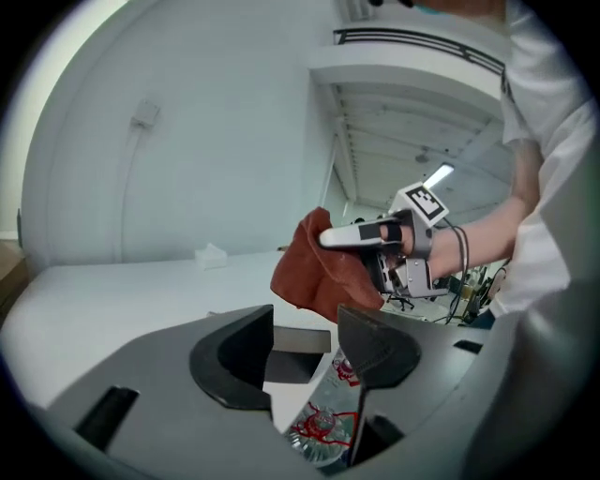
Let me know the depth of the spot at pixel [391, 257].
Options: 96mm | 189mm
Answer: 189mm
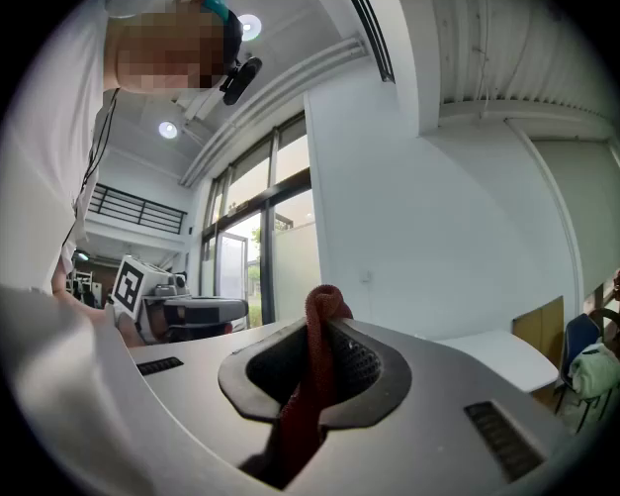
Let me know the depth of the spot at pixel [222, 199].
Options: 5031mm | 3176mm | 1266mm | 2005mm
Answer: 3176mm
